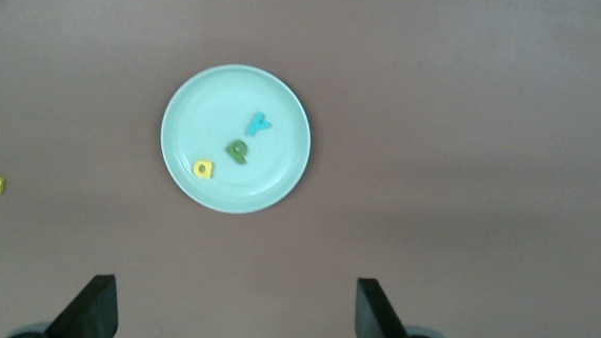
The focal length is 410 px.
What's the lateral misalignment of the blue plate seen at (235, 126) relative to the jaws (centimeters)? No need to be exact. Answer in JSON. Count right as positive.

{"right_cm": -3}

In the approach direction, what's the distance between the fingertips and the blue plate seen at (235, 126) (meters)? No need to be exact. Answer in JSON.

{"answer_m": 0.40}

